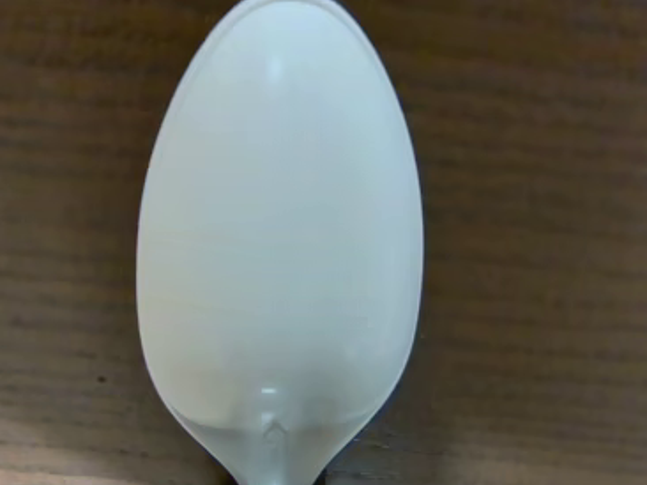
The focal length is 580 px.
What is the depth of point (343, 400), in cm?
8.1
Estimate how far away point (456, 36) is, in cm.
6.7
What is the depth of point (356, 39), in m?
0.066
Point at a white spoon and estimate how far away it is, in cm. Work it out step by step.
Position in the image: (280, 252)
Edges: (138, 316), (416, 316)
Span in pixels = 416 - 138 = 278 px
Real span ≈ 3.7 cm
Distance = focal length · real span / span in pixels = 580 · 3.7 / 278 = 7.7 cm
